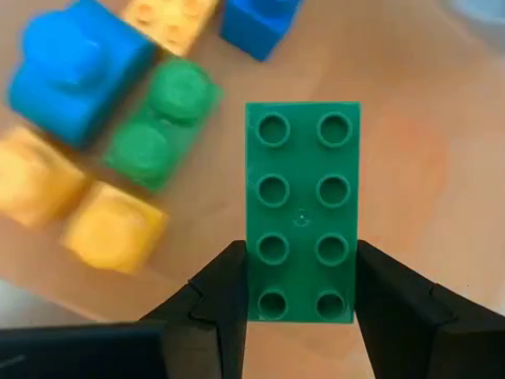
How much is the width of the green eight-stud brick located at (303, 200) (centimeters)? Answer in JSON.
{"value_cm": 3.0}
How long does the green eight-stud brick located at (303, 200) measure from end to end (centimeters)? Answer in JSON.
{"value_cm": 6.1}
